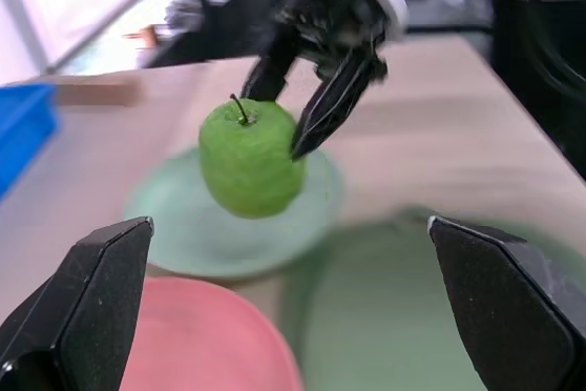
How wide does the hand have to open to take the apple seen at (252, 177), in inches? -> 2.3 in or so.
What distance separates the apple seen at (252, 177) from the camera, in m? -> That's 0.248 m.
